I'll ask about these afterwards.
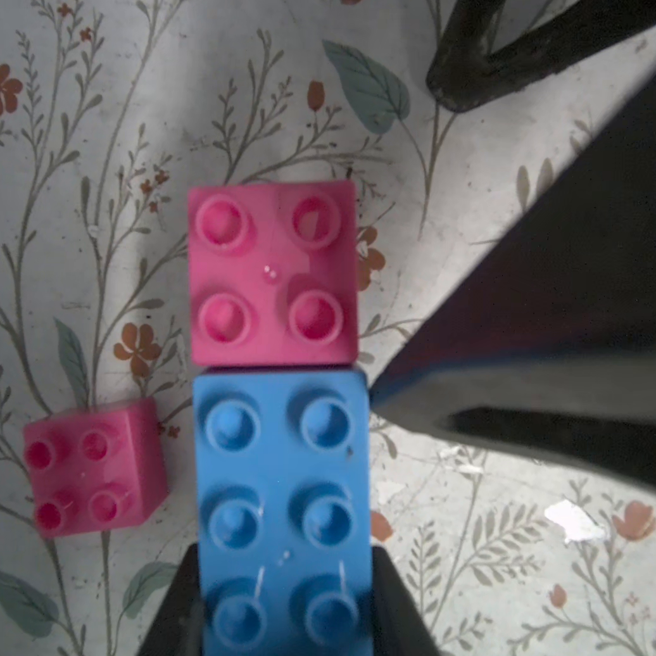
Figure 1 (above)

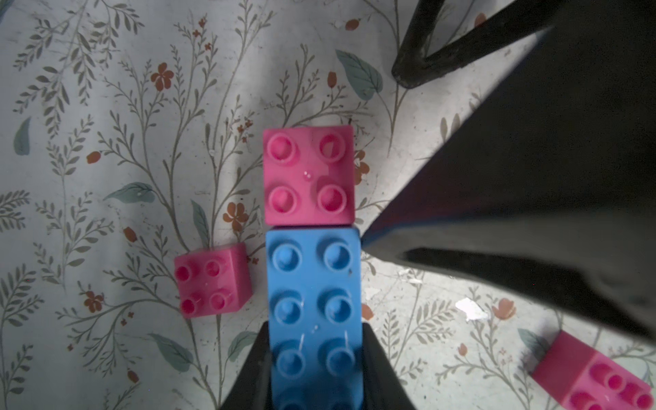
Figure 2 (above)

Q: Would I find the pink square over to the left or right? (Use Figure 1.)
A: Left.
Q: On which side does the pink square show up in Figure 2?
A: Left.
